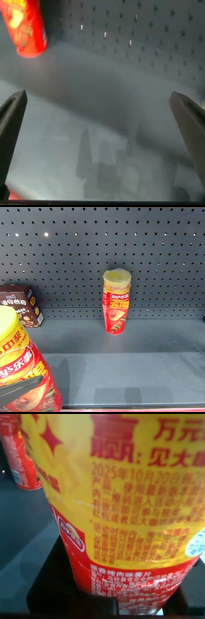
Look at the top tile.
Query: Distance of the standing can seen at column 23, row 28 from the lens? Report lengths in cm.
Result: 32.0
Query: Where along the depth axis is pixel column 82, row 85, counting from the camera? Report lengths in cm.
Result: 34.9
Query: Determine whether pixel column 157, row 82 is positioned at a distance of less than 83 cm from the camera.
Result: yes
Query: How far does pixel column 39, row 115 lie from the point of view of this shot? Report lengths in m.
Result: 0.310
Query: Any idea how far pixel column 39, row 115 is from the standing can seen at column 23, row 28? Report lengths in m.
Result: 0.159
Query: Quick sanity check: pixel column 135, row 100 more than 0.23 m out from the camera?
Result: yes
